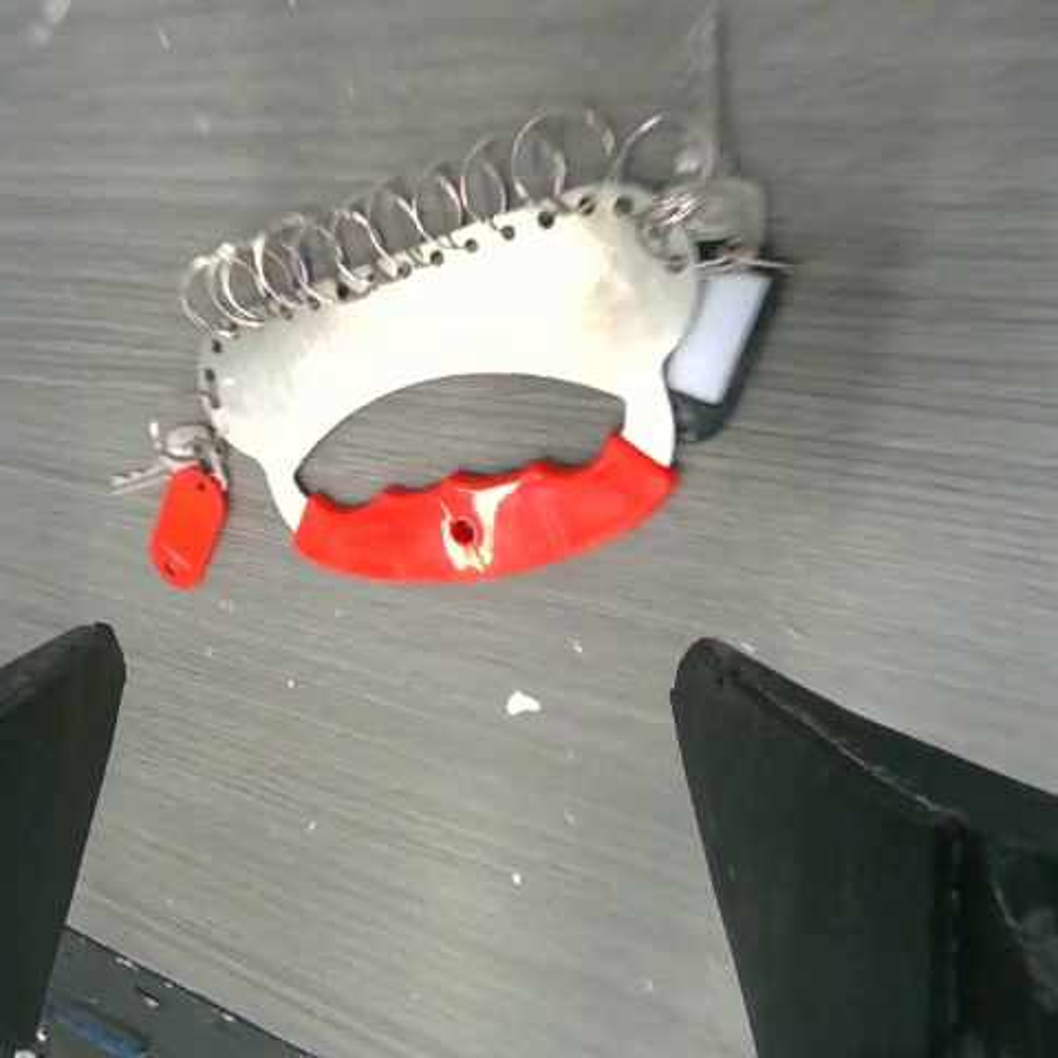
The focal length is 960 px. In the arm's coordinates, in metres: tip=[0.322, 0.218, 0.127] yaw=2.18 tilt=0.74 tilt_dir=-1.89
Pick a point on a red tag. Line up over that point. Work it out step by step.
Red tag: at (192, 512)
Spot straight below the gripper: (600, 502)
Error right in the picture ~ -0.134 m
Error up in the picture ~ -0.021 m
Picture right, in the arm's axes = (cos(yaw), sin(yaw)) = (cos(2.18), sin(2.18)) = (-0.572, 0.820)
Picture up, in the arm's axes = (-sin(yaw), cos(yaw)) = (-0.820, -0.572)
Move = error right * picture right + error up * picture up = -0.134 * (-0.572, 0.820) + (-0.021) * (-0.820, -0.572) = (0.094, -0.098) m
New position = tip + move = (0.322, 0.218) + (0.094, -0.098) = (0.416, 0.120) m
Length of the move = sqrt(0.094**2 + (-0.098)**2) = 0.136 m
Lined up before the move (within 0.02 m)? 0.136 >= 0.02, so no
